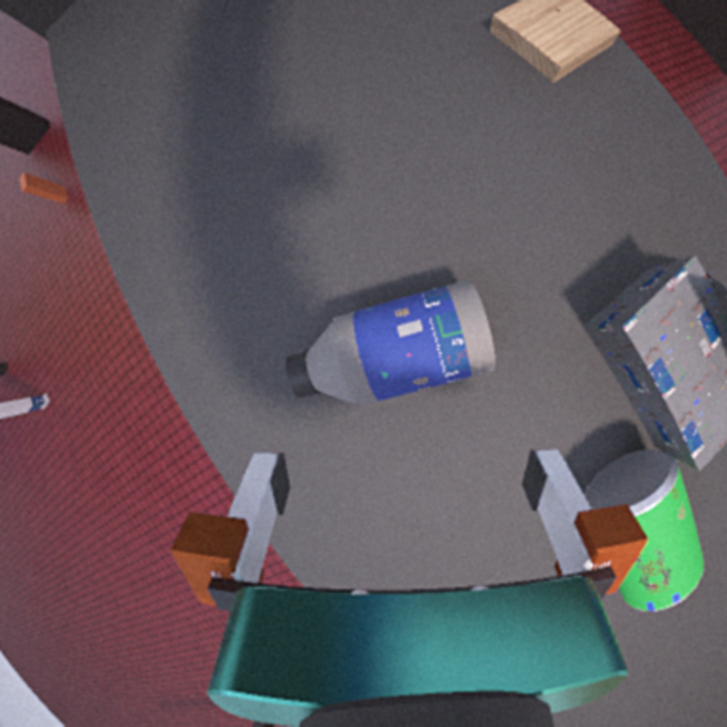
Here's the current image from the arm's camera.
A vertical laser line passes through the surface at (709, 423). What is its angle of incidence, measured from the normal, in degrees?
0°.

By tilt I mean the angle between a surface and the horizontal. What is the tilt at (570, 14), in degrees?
0°.

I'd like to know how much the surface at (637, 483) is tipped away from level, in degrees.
90°.

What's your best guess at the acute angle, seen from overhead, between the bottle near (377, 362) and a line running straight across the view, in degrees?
16°.

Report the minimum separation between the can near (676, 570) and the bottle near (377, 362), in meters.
0.117m.

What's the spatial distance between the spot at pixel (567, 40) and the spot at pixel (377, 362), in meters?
0.299m.

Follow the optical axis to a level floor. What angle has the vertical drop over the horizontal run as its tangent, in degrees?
80°.

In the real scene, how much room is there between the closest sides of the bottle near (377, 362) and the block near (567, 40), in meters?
0.195m.

